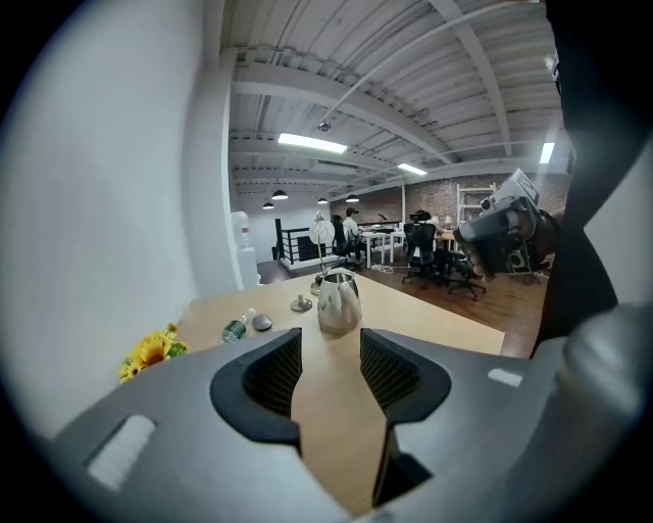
the teapot located at (337, 304) camera distance: 45 cm
measured depth of point (257, 320): 52 cm
estimated depth of point (310, 268): 376 cm
point (282, 145) depth from viewpoint: 283 cm
lens-to-point (333, 393) distance: 27 cm
camera depth of point (380, 279): 278 cm
depth reading for point (375, 204): 554 cm
range to point (361, 254): 398 cm
